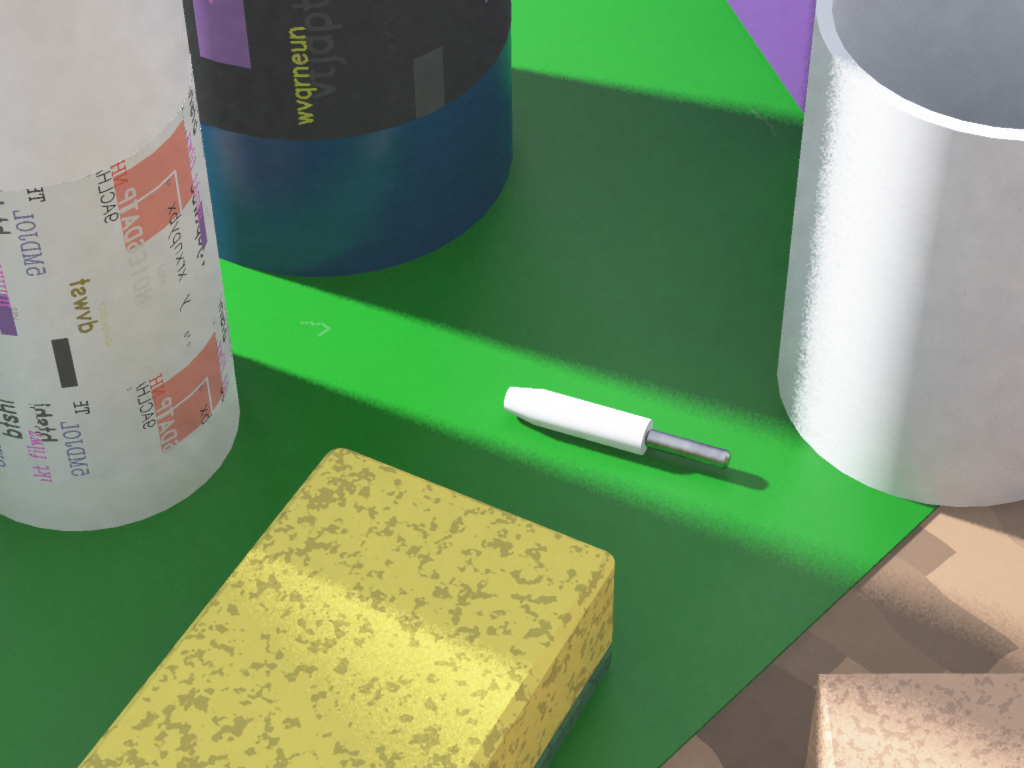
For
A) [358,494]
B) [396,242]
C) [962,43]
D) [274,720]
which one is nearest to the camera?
[274,720]

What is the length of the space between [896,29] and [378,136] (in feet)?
0.368

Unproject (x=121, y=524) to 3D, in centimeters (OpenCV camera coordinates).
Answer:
(-8.0, 2.9, 45.7)

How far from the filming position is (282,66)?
0.466m

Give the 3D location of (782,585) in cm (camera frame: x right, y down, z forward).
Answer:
(5.4, 4.0, 44.5)

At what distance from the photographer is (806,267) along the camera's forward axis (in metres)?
0.445

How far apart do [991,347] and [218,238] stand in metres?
0.180

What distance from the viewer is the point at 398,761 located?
378 millimetres

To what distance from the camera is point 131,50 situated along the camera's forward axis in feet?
1.274

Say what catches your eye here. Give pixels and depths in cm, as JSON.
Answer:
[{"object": "plug", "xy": [606, 425], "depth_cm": 46.6}]

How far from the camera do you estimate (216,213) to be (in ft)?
1.651

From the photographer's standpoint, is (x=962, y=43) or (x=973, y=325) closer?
(x=973, y=325)

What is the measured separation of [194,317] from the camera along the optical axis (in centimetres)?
43.7

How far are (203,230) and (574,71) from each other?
6.19 inches

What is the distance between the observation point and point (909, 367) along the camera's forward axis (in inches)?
17.12

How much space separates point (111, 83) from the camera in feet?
1.266

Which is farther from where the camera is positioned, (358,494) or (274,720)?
(358,494)

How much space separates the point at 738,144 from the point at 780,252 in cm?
3.9
